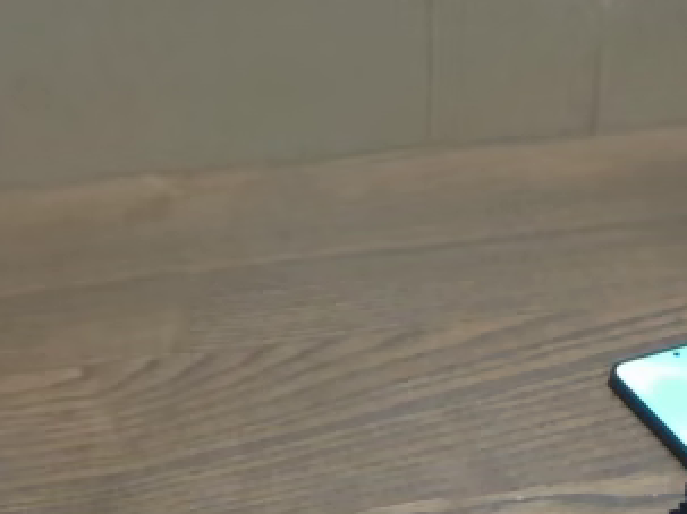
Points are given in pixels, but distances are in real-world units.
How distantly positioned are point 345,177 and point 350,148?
5.1 centimetres

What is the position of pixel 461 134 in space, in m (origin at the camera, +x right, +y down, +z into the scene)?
(0.101, -0.105, 0.633)

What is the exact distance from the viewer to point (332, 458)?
327mm

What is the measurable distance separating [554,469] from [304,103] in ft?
1.25

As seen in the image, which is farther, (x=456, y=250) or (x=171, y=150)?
(x=171, y=150)

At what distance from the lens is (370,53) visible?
592 mm

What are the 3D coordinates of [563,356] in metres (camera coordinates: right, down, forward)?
(0.113, 0.051, 0.380)

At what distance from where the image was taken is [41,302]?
45.0 cm

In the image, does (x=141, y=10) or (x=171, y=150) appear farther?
(x=171, y=150)

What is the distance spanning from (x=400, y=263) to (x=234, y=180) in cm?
18.7

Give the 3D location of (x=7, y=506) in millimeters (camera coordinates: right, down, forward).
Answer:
(-143, 107, 312)

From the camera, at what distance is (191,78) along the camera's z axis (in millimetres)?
583

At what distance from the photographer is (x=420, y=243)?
0.49 meters

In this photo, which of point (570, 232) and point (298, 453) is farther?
point (570, 232)

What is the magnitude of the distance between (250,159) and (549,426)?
0.37 m

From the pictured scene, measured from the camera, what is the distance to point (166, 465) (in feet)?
1.07

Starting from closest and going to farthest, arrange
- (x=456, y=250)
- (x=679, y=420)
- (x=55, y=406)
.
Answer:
(x=679, y=420) < (x=55, y=406) < (x=456, y=250)

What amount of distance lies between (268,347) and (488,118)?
32.9 centimetres

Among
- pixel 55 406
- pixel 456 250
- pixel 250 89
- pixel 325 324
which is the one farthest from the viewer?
pixel 250 89

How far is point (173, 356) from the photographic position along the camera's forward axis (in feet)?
1.30

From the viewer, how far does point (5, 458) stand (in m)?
0.34

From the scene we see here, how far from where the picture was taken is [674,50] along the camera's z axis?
621 mm

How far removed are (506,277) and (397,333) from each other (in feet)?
0.28
